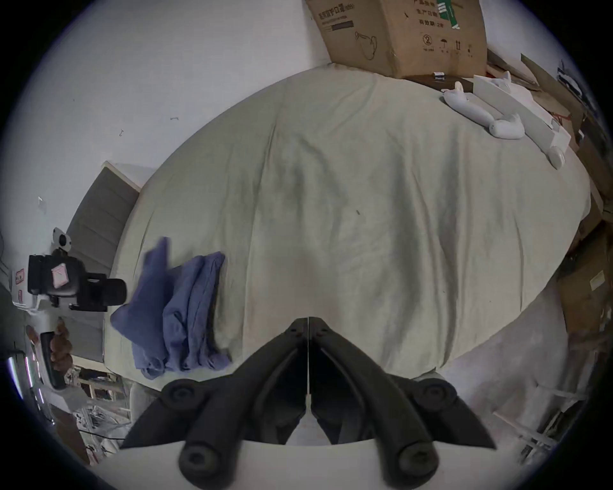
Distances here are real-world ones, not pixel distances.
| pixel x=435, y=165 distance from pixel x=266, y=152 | 11.7in. |
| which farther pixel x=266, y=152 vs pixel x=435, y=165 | Pixel x=266, y=152. |
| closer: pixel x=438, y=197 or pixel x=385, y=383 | Pixel x=385, y=383. |
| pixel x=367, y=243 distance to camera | 7.1in. |
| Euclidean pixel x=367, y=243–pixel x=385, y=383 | 5.8in. |
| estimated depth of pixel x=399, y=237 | 6.7in. |
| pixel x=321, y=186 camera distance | 9.3in. |
